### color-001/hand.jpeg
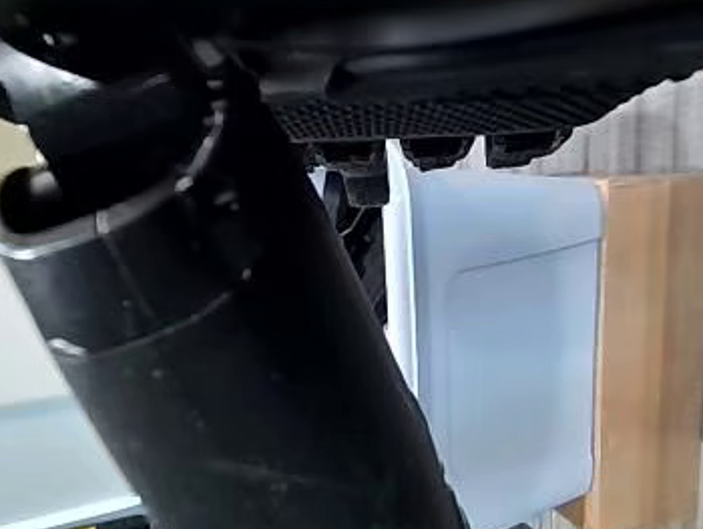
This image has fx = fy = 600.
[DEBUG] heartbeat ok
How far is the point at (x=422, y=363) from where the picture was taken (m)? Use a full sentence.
The estimated depth of the point at (x=422, y=363) from the camera is 0.60 m.
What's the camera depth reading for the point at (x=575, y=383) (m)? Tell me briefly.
The point at (x=575, y=383) is at a depth of 0.70 m.
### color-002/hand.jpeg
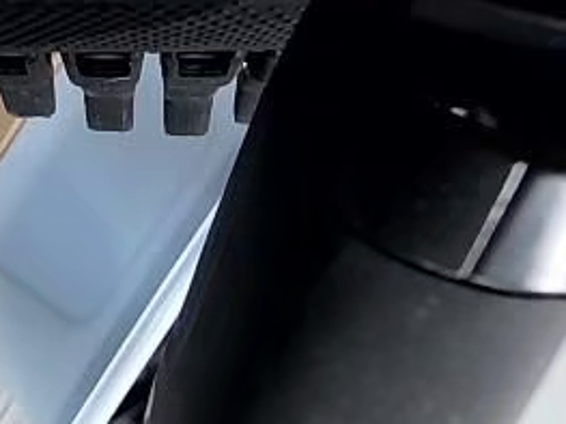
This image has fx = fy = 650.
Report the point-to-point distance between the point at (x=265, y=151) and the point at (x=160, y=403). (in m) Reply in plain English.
Straight-line distance, the point at (x=265, y=151) to the point at (x=160, y=403): 0.03 m.
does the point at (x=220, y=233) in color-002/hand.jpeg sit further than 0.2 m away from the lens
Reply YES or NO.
NO.
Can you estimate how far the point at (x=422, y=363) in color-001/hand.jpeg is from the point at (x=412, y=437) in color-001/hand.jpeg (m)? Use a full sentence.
A string stretched from the point at (x=412, y=437) in color-001/hand.jpeg to the point at (x=422, y=363) in color-001/hand.jpeg would measure 0.54 m.
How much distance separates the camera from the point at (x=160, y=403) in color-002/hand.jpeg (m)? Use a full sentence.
The photo places the point at (x=160, y=403) in color-002/hand.jpeg at a depth of 0.08 m.
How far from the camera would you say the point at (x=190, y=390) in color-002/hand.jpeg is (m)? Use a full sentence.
The point at (x=190, y=390) in color-002/hand.jpeg appears at a camera distance of 0.07 m.
